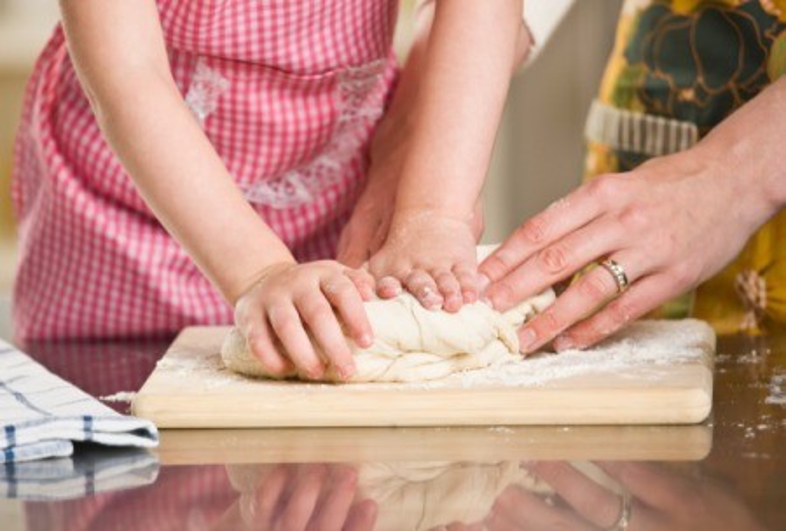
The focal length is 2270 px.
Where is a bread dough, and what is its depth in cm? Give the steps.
Location: (418, 339)
Edges: (226, 364), (551, 301)
Size in the image = √((551 - 226)² + (364 - 301)²) = 331 px
Real size ≈ 22.0 cm
Distance = focal length · real size / size in the image = 2270 · 22.0 / 331 = 150.9 cm
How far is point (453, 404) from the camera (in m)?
1.42
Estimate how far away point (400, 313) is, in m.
1.51
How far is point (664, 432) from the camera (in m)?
1.41
